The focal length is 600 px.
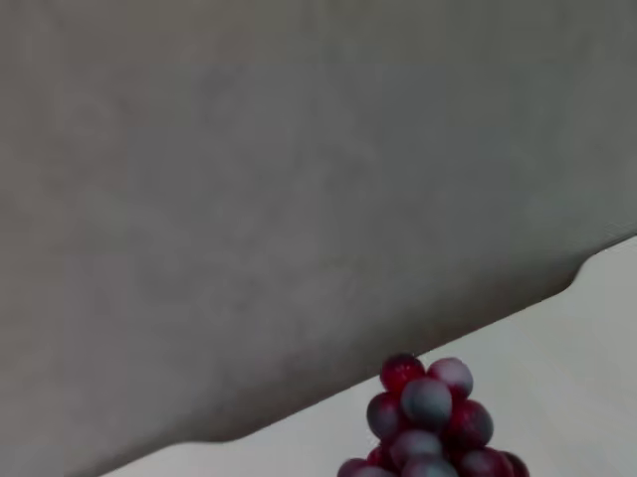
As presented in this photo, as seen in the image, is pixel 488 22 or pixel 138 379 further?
pixel 138 379

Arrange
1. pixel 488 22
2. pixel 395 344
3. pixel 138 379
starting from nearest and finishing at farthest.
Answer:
pixel 488 22 → pixel 138 379 → pixel 395 344

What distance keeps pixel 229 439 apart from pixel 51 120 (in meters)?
0.295

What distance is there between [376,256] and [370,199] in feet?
0.167

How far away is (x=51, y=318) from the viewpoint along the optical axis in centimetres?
37.1

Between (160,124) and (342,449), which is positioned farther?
(342,449)

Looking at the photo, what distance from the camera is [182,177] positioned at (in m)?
0.355

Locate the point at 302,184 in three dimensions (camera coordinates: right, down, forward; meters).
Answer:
(-0.006, -0.036, 0.386)

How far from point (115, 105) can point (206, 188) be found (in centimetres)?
7.0

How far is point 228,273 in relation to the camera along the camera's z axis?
0.401 meters

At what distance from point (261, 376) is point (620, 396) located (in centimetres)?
25.9

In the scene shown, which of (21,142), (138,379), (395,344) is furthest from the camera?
(395,344)

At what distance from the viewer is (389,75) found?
369mm

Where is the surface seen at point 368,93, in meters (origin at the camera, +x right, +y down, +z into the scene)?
(0.035, -0.090, 0.371)

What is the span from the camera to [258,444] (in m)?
0.440

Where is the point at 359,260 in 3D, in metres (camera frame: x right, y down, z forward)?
(0.035, 0.014, 0.439)

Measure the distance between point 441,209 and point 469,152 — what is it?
0.045 m

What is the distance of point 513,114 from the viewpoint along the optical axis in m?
0.417

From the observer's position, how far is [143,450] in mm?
463

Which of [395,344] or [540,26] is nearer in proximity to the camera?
[540,26]

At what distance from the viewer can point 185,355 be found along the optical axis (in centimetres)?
42.8

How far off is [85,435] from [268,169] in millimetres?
234

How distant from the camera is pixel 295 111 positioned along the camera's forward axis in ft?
1.180
